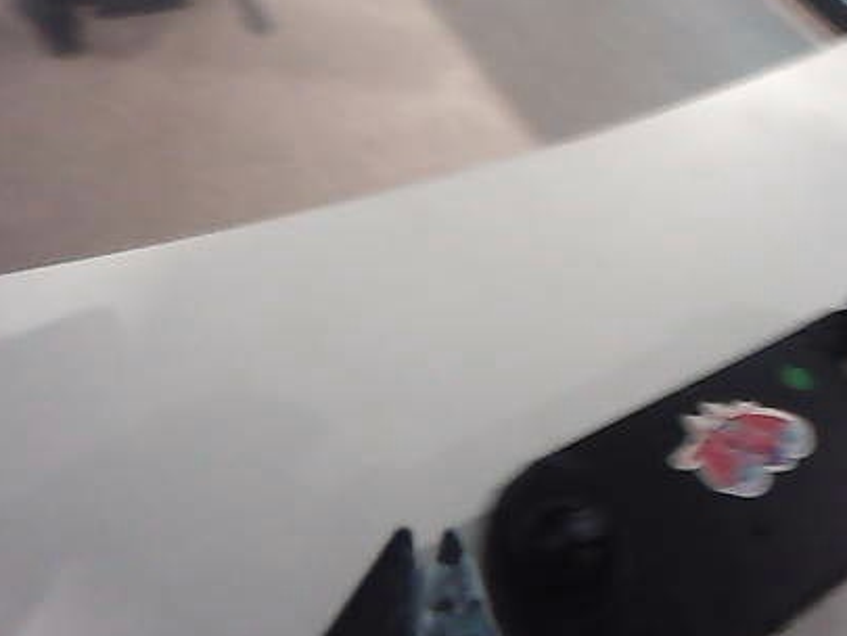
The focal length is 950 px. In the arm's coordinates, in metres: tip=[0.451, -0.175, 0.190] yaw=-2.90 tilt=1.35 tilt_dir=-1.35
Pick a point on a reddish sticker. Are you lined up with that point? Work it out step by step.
Reddish sticker: pixel (741, 444)
Going straight down, the gripper lands: below the picture
Error right in the picture ≈ 0.104 m
Error up in the picture ≈ 0.142 m
Picture right, in the arm's axes = (cos(yaw), sin(yaw)) = (cos(-2.90), sin(-2.90)) = (-0.971, -0.239)
Picture up, in the arm's axes = (-sin(yaw), cos(yaw)) = (0.239, -0.971)
Move = error right × picture right + error up × picture up = 0.104 × (-0.971, -0.239) + 0.142 × (0.239, -0.971) = (-0.067, -0.163) m
Target = tip + move = (0.451, -0.175) + (-0.067, -0.163) = (0.384, -0.338) m
Length of the move = √((-0.067)² + (-0.163)²) = 0.176 m
Lined up (within 0.02 m)? 0.176 ≥ 0.02, so no
